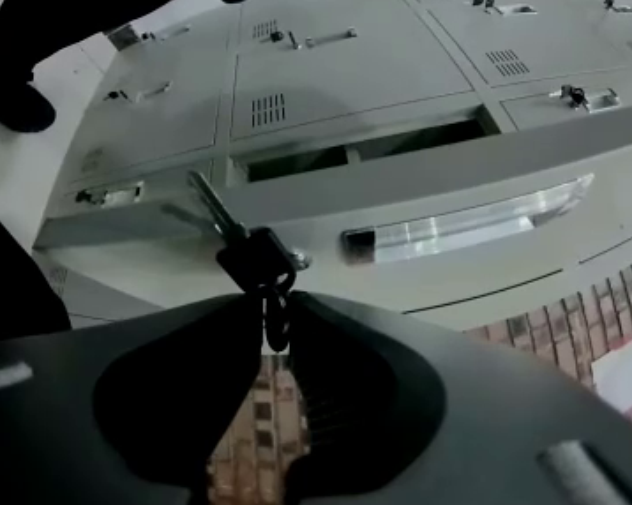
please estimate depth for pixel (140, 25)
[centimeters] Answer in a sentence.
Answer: Relative to the camera, pixel (140, 25) sits at a depth of 54.2 cm.
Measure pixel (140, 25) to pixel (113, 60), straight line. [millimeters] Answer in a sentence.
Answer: Taking depth into account, pixel (140, 25) and pixel (113, 60) are 155 mm apart.
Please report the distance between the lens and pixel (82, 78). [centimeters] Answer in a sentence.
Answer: Pixel (82, 78) has a depth from the camera of 49.3 cm.
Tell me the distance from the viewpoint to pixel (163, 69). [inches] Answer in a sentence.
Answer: In this image, the depth of pixel (163, 69) is roughly 19.8 in.
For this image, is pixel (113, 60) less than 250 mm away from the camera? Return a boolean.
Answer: False
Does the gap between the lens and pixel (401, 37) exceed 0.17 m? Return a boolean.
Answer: True
